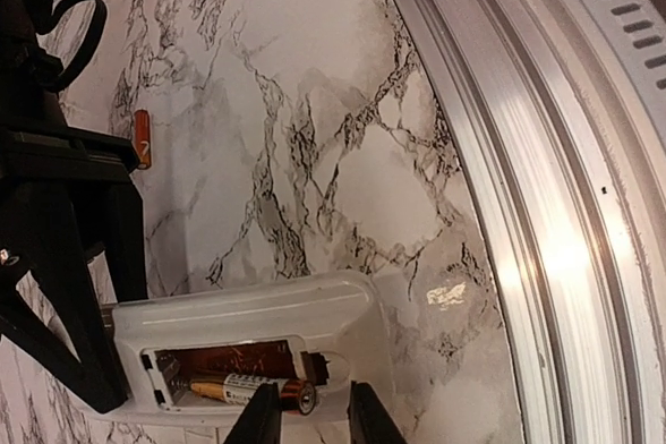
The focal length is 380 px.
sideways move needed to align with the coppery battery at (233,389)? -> left 2.4 cm
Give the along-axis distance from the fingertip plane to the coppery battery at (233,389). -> about 1.0 cm
